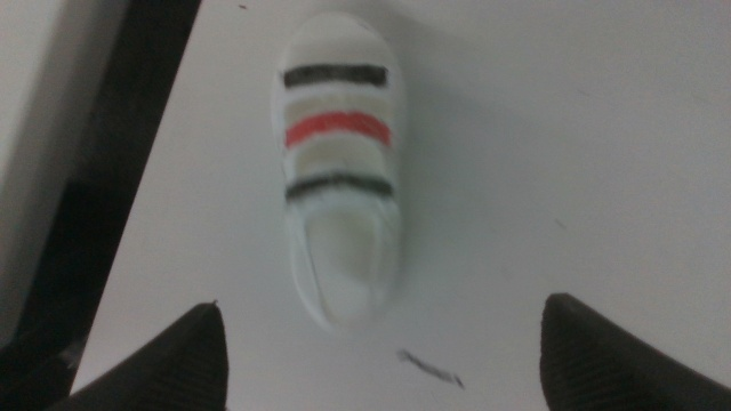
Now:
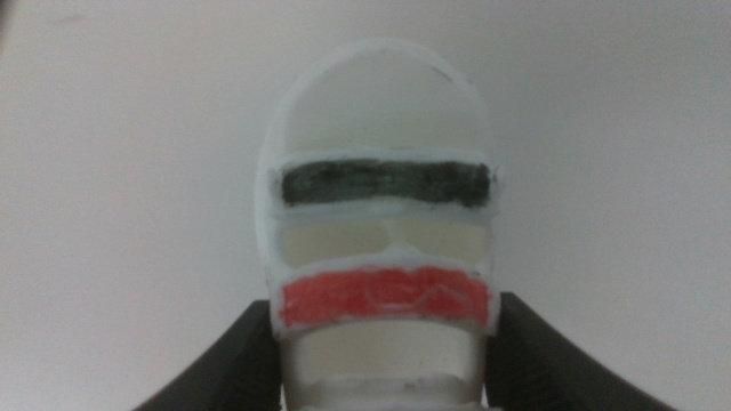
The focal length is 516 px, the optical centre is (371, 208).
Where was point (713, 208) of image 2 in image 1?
out of view
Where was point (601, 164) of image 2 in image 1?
[712, 133]
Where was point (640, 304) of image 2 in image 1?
out of view
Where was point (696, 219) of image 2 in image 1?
out of view
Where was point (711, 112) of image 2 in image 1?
out of view
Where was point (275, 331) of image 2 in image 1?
on the gripper
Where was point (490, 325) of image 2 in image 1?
on the gripper
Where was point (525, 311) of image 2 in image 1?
on the gripper
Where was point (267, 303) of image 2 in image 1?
on the gripper
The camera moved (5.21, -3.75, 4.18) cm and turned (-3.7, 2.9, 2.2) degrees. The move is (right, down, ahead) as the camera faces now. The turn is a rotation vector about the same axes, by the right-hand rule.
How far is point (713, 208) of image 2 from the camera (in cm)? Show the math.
In image 1: out of view, so can't triangulate
Depth by eye ≈ 19.7 cm
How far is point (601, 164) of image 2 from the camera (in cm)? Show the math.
In image 1: (712, 133)
Lens distortion: small
Without the rotation = (712, 133) rotated by (3.7, -2.9, -2.2) degrees = (676, 89)
Shift in x = 676 − 601 = 75 px
Pixels from centre = 676 − 371 = 305 px
Depth = (focal length × move right − pixels from centre × move ahead) / shift = (516 × 5.21 − 305 × 4.18) / 75 = (2688.36 − 1274.9) / 75 = 1413.46 / 75 = 18.8 cm
